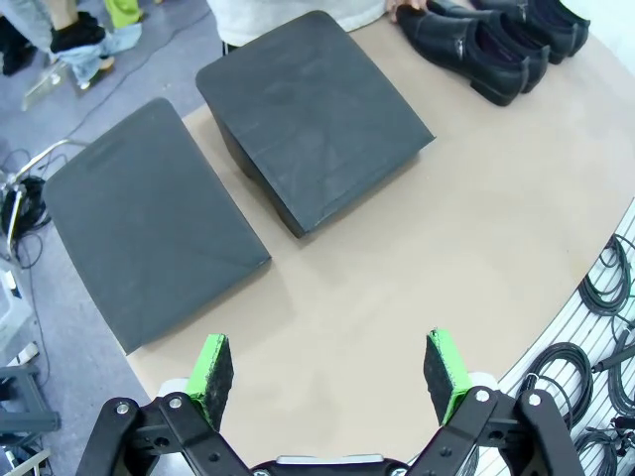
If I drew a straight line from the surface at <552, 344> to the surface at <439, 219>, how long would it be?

36.7 cm

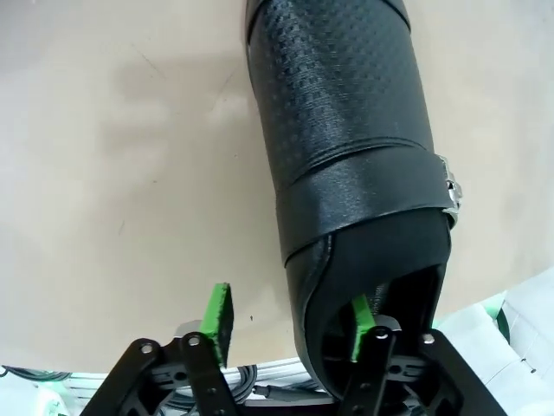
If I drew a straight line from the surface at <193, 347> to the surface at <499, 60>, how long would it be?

25.6 cm

